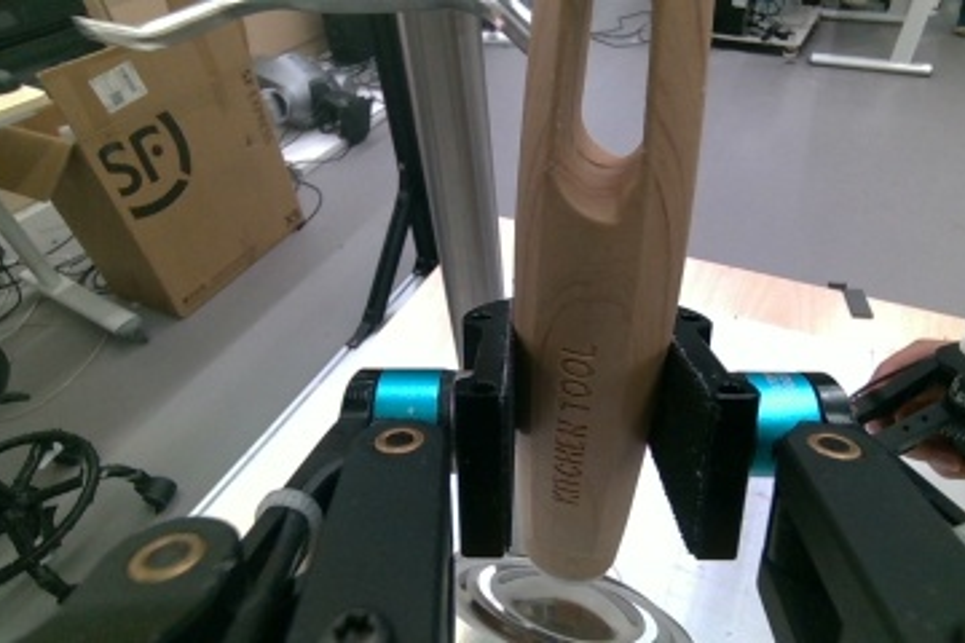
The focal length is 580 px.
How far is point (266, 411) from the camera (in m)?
1.327
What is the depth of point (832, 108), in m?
2.292
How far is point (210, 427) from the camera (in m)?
1.300
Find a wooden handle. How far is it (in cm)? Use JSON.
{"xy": [601, 223], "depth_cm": 7.9}
